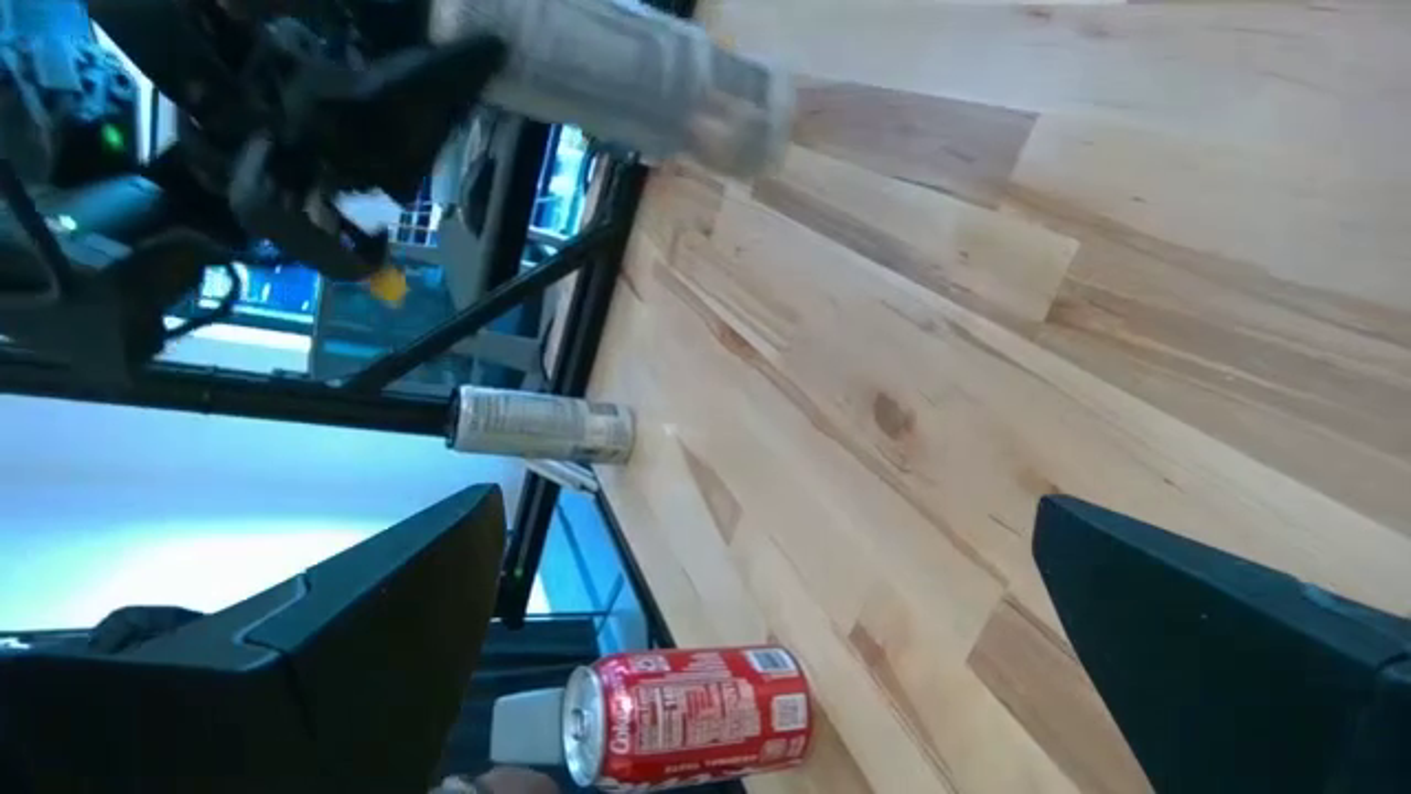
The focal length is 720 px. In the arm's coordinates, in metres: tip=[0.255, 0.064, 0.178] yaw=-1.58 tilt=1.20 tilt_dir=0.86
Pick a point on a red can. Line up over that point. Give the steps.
Red can: pixel (684, 717)
Where the gripper would land: (1381, 558)
Offset right in the image ≈ -0.250 m
Offset up in the image ≈ -0.065 m
Image right, in the arm's axes = (cos(yaw), sin(yaw)) = (cos(-1.58), sin(-1.58)) = (-0.009, -1.000)
Image up, in the arm's axes = (-sin(yaw), cos(yaw)) = (1.000, -0.009)
Move = offset right × image right + offset up × image up = -0.250 × (-0.009, -1.000) + (-0.065) × (1.000, -0.009) = (-0.063, 0.251) m
New position = tip + move = (0.255, 0.064) + (-0.063, 0.251) = (0.192, 0.315) m
Distance to move = √((-0.063)² + 0.251²) = 0.259 m
Lined up to begin with (within 0.02 m)? 0.259 ≥ 0.02, so no
